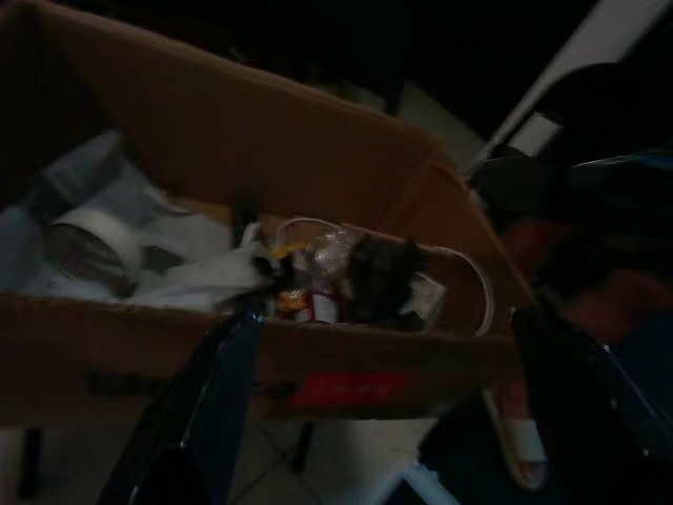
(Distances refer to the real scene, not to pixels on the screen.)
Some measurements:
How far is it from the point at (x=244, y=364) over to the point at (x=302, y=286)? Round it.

About 33 cm, straight-line.

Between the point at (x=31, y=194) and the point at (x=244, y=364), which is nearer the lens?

Looks like the point at (x=244, y=364).

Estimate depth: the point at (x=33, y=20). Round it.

It's roughly 35 cm from the lens.

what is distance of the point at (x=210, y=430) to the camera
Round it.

7 cm.

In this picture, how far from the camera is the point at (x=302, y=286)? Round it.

The depth is 42 cm.

